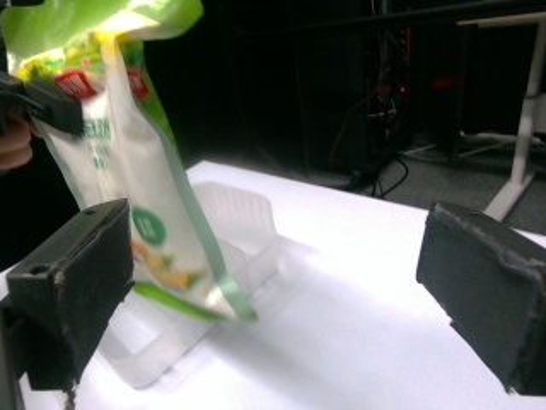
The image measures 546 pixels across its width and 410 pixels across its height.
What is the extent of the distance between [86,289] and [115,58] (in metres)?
0.14

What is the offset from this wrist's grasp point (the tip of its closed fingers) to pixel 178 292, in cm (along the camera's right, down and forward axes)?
(-5.5, 4.6, 10.5)

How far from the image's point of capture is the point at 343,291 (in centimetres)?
41.4

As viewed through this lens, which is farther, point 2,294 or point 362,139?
point 362,139

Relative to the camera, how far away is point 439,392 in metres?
0.30

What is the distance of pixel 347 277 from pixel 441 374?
0.452ft

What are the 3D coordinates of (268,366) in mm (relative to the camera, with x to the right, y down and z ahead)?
(-5, 150, 345)

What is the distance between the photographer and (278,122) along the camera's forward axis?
69.81 inches

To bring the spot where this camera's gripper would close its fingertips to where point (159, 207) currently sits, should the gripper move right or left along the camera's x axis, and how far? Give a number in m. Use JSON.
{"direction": "left", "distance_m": 0.059}

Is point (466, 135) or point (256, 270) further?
point (466, 135)

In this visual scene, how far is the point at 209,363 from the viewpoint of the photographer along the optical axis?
35.5 cm

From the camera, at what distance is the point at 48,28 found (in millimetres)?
211

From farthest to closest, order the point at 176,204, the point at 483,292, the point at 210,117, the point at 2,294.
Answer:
1. the point at 210,117
2. the point at 2,294
3. the point at 176,204
4. the point at 483,292

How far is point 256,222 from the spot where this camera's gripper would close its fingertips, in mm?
346

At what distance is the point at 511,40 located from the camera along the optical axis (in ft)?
5.82

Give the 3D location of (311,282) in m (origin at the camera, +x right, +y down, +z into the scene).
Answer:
(0.043, 0.089, 0.431)

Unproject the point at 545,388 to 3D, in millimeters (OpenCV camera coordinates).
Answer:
(48, 33, 70)

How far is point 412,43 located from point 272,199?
1.72 m

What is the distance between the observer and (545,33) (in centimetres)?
135.5

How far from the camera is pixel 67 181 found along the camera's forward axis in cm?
25.0

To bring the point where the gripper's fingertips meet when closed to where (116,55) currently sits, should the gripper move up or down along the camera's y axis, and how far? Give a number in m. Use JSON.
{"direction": "up", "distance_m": 0.076}

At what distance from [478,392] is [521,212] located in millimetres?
1479

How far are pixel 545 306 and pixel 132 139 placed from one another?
0.567 ft

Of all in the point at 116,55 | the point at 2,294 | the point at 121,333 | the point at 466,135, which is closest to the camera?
the point at 116,55

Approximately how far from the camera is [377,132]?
1.94 meters

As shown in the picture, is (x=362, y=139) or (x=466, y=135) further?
(x=466, y=135)

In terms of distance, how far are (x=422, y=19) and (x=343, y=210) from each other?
788 mm
